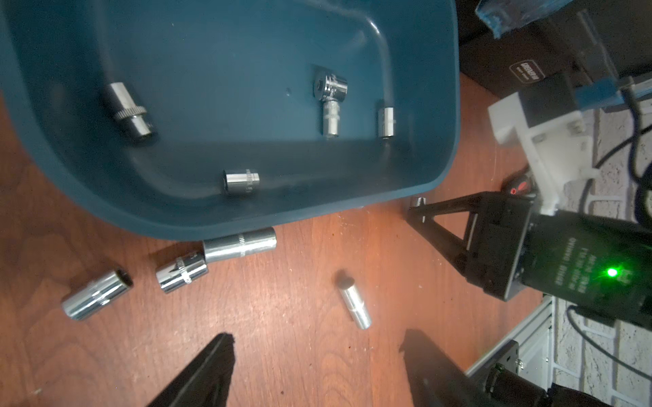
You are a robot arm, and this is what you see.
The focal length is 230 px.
Query: If a person has spotted the long chrome socket at 240,245, is looking leftward in the picture the right advice for finding the slim chrome socket at 354,299?
Result: No
Query: Suppose the robot picks up the long chrome socket at 240,245, then the slim chrome socket at 354,299. Which way does its hand move between the picks, left or right?
Result: Right
Query: If a lamp at the camera lit two equally pale objects, which would get less light, the slim chrome socket at 354,299 or the stubby chrome socket at 181,273?
Result: The slim chrome socket
